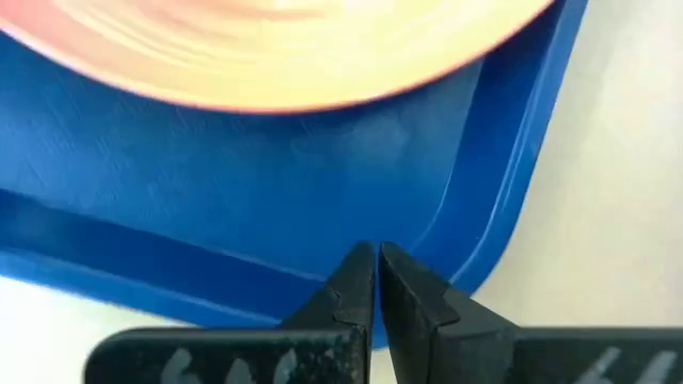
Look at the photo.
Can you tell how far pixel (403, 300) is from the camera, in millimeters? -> Around 74 mm.
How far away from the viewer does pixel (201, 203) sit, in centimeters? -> The depth is 17.8 cm.
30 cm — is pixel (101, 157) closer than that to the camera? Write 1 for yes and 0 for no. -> 1
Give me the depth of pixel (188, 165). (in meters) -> I'd say 0.175 m.
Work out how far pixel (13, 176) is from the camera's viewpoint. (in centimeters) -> Pixel (13, 176) sits about 16.4 cm away.
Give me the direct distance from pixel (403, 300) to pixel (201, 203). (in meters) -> It comes to 0.136 m.
